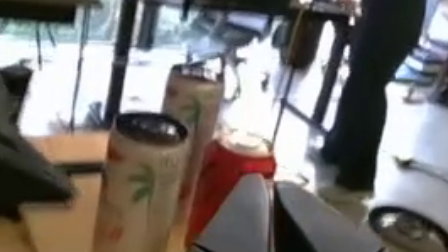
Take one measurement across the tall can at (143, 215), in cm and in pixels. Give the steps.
Actual size ≈ 5.4 cm
Opposite edges: (99, 208), (174, 221)
Size in pixels = √((174 - 99)² + (221 - 208)²) = 76 px
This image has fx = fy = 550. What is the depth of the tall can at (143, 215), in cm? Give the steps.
Distance from the camera = focal length · actual size / size in pixels = 550 · 5.4 / 76 = 39.1 cm
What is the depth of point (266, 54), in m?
3.702
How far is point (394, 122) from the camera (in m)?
3.842
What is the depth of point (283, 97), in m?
3.463
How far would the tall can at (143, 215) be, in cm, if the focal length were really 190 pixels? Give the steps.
Distance from the camera = focal length · actual size / size in pixels = 190 · 5.4 / 76 = 13.5 cm
